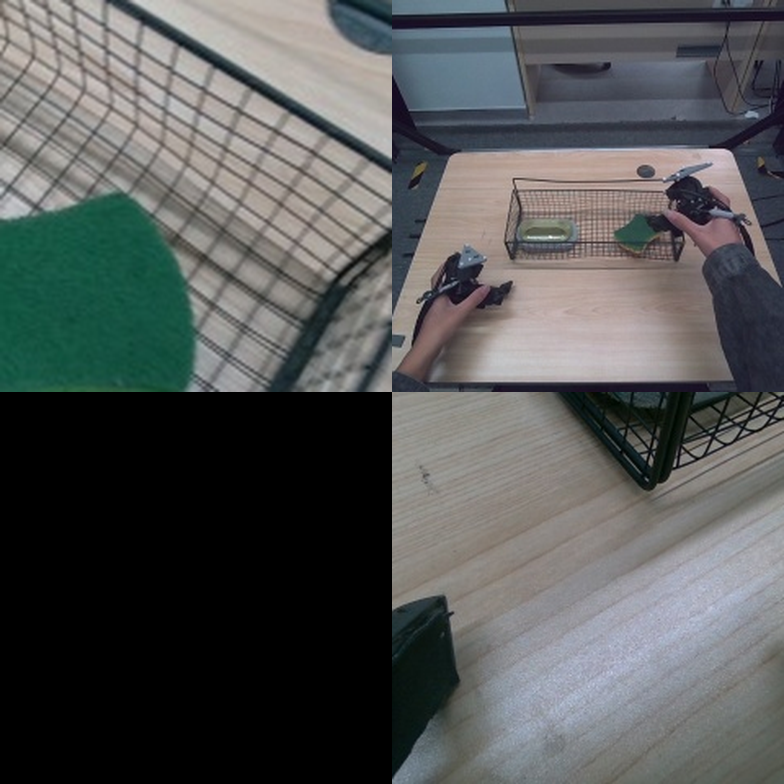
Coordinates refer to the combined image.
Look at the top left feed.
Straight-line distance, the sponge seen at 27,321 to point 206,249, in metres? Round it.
0.08 m.
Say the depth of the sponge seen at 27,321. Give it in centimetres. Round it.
18 cm.
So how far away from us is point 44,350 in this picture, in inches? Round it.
7 in.
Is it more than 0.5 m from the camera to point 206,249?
No.
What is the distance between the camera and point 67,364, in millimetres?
172 mm.
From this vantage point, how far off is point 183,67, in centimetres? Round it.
28 cm.
